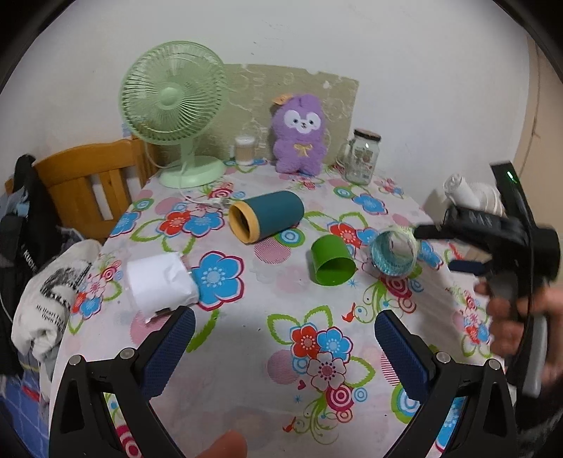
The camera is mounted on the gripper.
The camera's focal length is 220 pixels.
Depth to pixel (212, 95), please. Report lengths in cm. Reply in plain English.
I'd say 31.4 centimeters.
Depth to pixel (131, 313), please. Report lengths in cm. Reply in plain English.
I'd say 20.9 centimeters.
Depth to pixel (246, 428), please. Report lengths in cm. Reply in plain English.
I'd say 14.0 centimeters.
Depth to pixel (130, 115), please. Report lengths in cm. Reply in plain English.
I'd say 27.8 centimeters.
